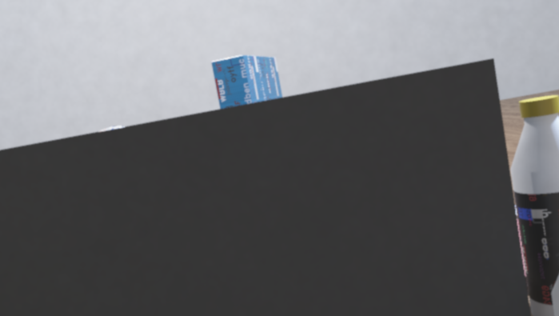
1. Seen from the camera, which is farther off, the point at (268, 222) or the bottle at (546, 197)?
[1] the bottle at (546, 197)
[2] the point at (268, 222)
[1]
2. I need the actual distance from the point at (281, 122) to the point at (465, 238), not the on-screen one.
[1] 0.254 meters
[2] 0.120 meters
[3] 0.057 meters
[2]
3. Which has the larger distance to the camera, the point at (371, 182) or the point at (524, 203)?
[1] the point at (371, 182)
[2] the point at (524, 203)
[2]
